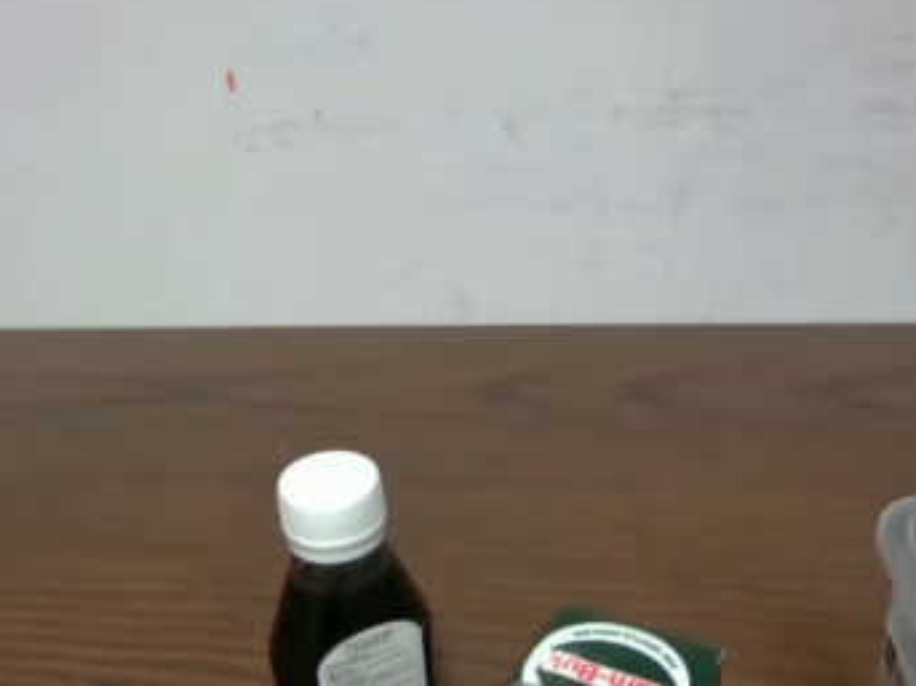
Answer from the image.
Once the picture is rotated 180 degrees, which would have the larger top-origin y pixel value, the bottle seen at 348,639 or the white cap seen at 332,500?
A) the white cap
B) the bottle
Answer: A)
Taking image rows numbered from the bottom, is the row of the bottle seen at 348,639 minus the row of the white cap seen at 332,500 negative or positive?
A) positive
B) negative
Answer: B)
